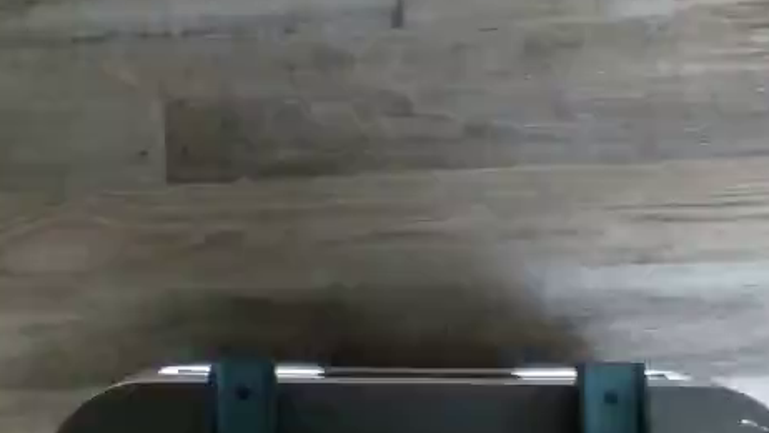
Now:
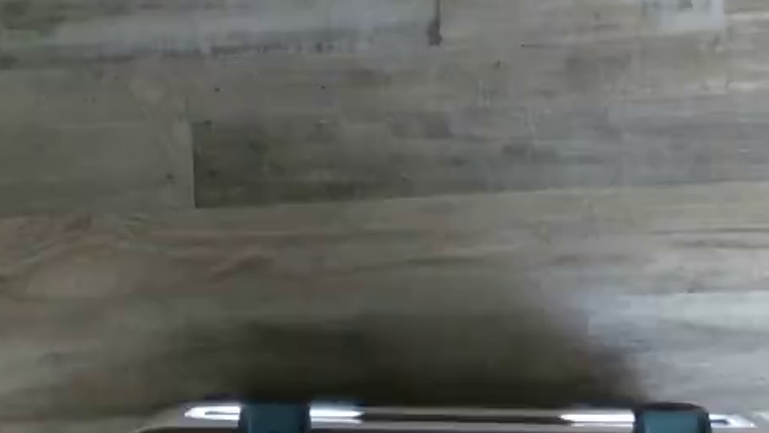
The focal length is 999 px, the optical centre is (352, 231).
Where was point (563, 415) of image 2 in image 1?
[512, 372]
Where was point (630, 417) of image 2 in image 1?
[573, 371]
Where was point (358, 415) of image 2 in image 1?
[322, 372]
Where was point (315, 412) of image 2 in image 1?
[281, 369]
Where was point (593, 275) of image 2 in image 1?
[549, 248]
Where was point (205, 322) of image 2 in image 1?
[178, 294]
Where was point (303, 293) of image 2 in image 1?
[272, 267]
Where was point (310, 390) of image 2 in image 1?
[281, 356]
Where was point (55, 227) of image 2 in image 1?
[31, 203]
